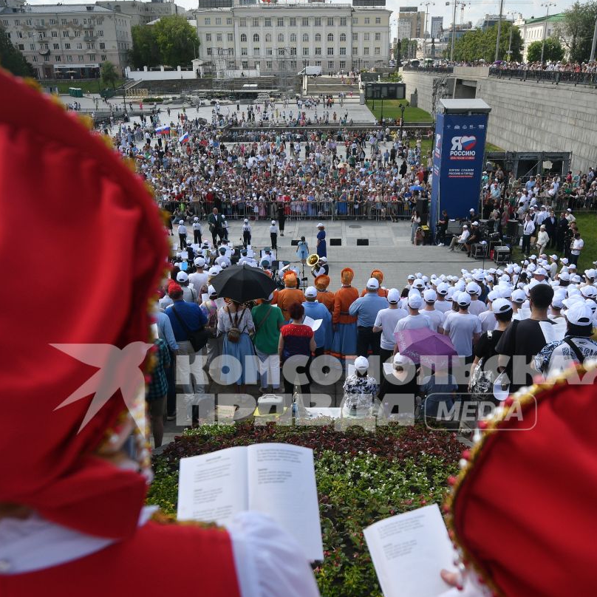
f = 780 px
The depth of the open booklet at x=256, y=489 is 193.5cm.
